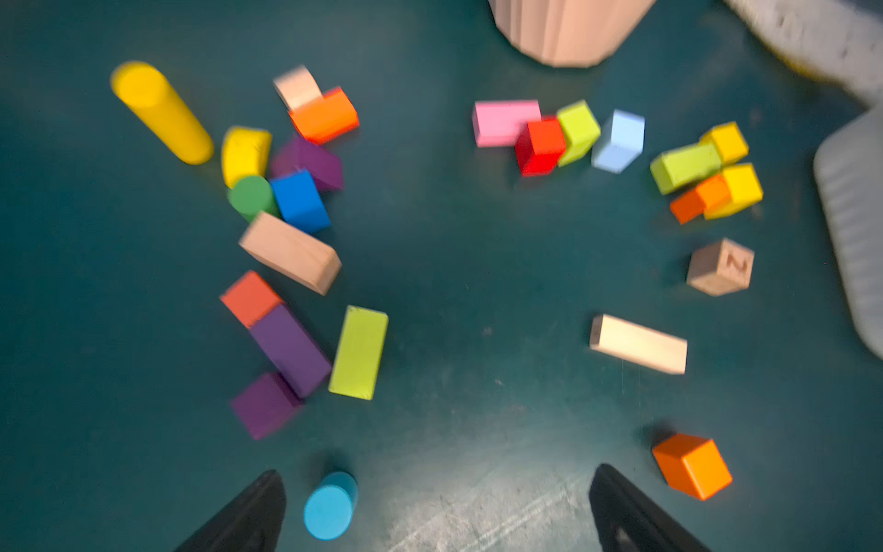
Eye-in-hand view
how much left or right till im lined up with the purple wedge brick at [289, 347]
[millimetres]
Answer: left: 103mm
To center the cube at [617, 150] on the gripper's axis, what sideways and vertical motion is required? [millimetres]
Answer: right: 161mm and up: 75mm
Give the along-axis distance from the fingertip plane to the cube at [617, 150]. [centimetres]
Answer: ~24cm
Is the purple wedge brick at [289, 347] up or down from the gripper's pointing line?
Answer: down
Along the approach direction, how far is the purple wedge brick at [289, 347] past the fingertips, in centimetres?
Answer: ~12cm
